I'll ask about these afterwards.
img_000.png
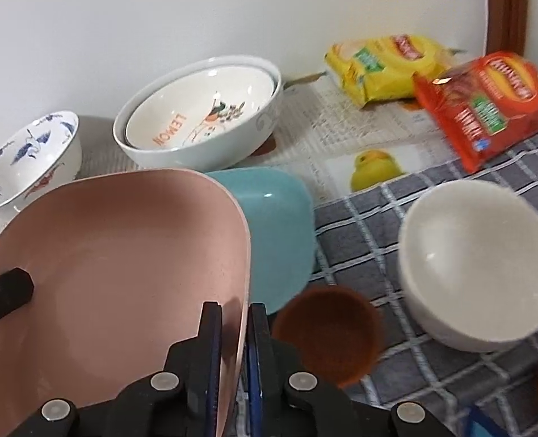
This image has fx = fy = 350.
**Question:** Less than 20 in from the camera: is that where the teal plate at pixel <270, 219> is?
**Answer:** yes

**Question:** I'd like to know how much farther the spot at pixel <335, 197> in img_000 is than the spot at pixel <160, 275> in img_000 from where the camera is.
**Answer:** 6.7 in

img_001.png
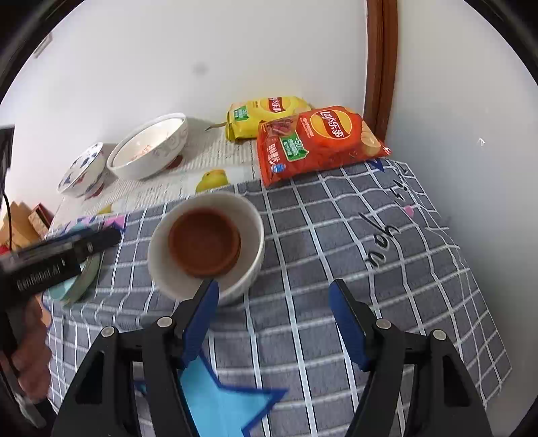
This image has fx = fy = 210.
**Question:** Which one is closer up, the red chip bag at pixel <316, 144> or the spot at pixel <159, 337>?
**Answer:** the spot at pixel <159, 337>

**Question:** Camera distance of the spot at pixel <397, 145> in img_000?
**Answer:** 13.7 in

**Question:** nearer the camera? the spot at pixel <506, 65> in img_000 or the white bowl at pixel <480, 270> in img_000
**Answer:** the white bowl at pixel <480, 270> in img_000

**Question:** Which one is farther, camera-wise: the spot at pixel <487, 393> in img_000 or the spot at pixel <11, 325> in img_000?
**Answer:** the spot at pixel <487, 393> in img_000

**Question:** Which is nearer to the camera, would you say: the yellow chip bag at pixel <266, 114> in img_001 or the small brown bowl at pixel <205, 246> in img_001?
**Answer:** the small brown bowl

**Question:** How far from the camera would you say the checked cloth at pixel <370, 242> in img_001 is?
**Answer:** 8.3 in

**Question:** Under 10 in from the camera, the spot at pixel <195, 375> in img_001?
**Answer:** yes

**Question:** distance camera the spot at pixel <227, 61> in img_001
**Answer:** 13.1 in

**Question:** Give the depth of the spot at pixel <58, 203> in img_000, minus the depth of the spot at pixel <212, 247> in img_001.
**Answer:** -1.8 in

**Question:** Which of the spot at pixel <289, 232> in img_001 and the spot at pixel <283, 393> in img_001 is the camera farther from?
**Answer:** the spot at pixel <289, 232> in img_001

